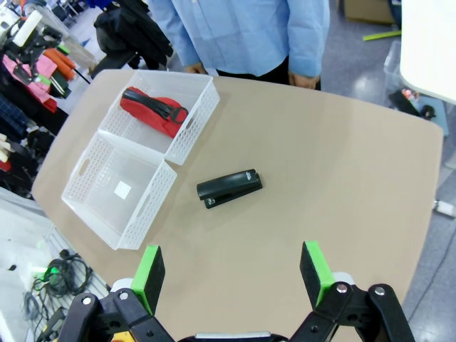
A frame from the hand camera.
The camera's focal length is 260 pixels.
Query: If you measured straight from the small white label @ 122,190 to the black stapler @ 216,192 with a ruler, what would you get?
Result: 29.0 centimeters
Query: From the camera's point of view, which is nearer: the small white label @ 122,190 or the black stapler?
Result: Closer: the black stapler
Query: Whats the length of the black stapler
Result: Best guess, 11.2 centimeters.
